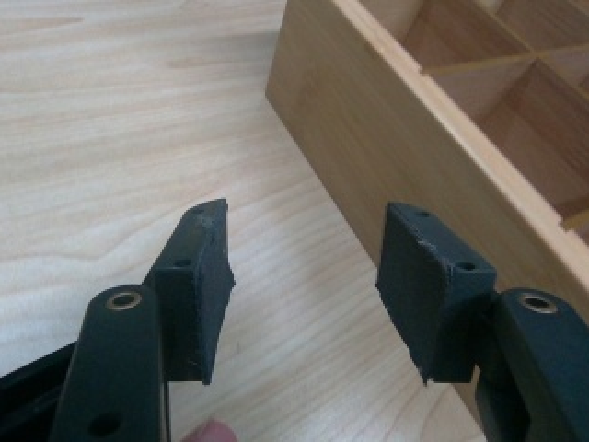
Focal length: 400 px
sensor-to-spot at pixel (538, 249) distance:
11.8 cm
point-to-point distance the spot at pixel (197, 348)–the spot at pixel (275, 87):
17.3 cm
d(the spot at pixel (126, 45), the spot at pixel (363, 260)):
18.3 cm
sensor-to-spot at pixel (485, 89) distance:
17.9 cm
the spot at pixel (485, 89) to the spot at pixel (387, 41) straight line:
5.6 cm
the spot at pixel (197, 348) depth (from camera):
7.8 cm
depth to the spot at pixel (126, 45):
22.8 cm
